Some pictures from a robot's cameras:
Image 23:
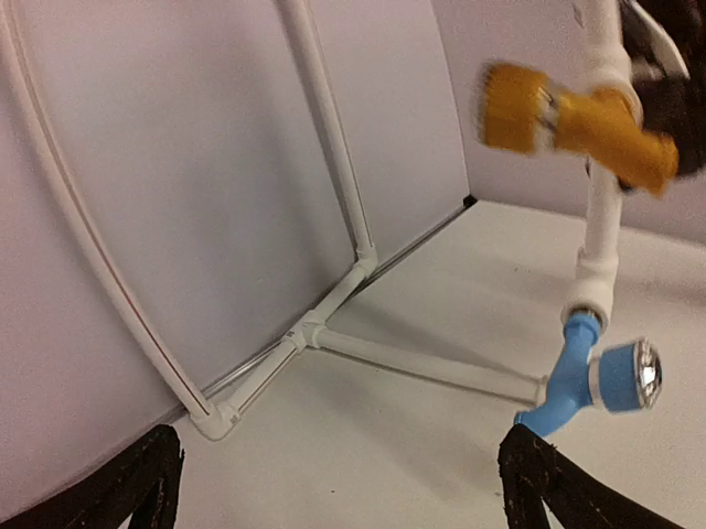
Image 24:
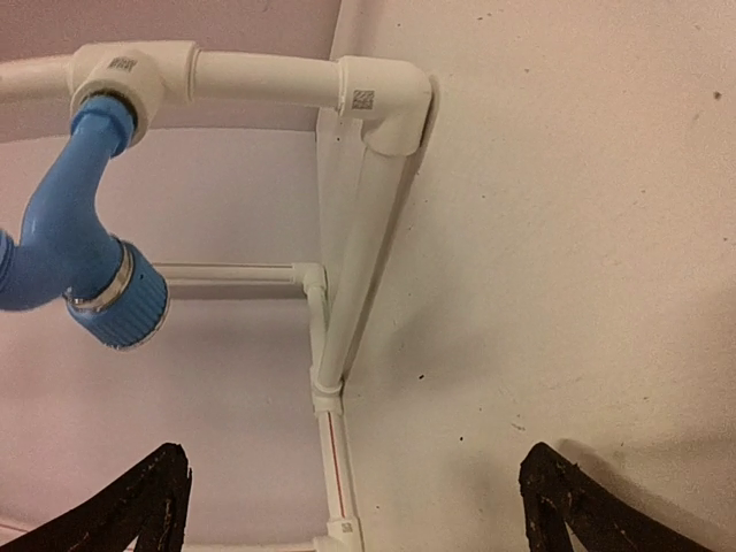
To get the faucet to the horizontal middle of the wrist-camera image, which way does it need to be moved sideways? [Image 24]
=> right
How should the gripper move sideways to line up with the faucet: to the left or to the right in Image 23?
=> right
